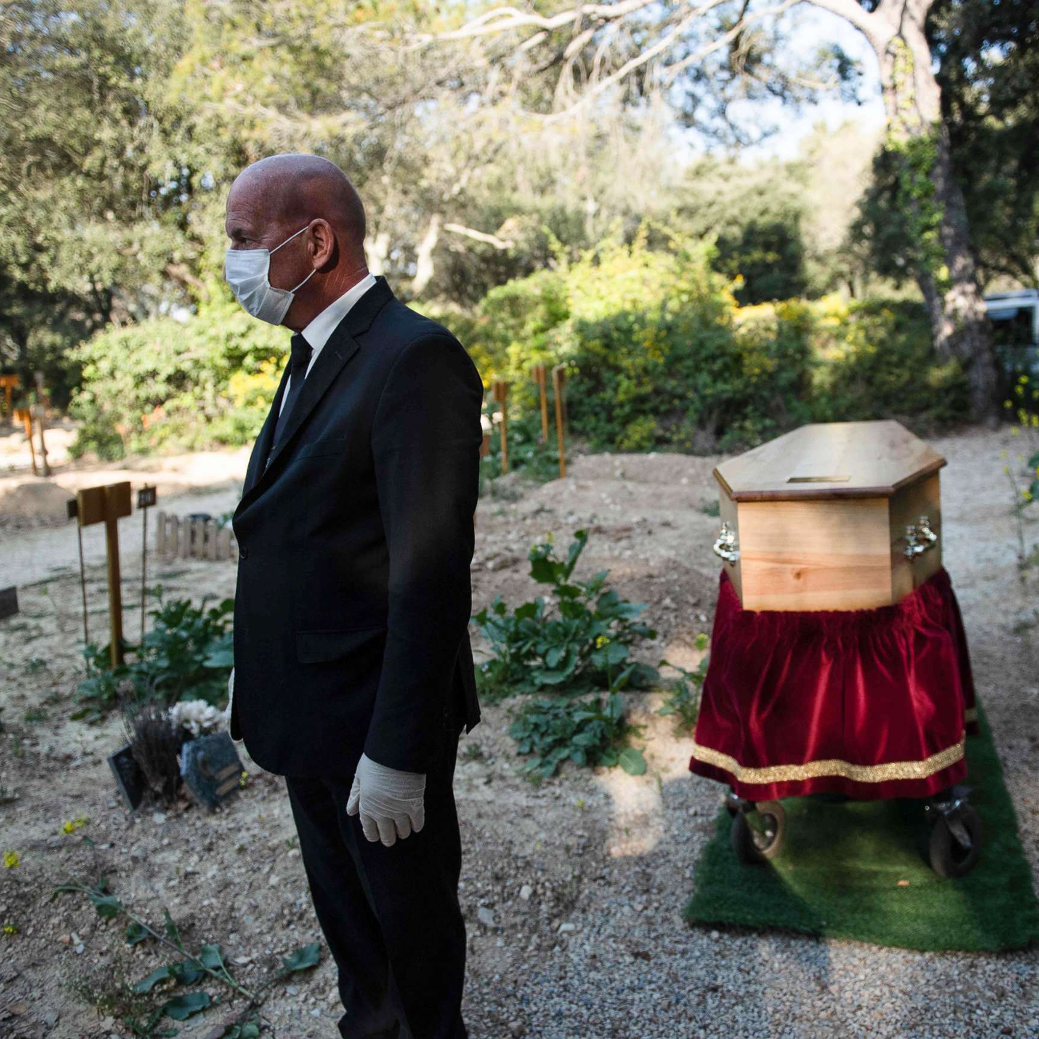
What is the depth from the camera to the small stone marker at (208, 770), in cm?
346.3
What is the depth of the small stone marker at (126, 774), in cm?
339.8
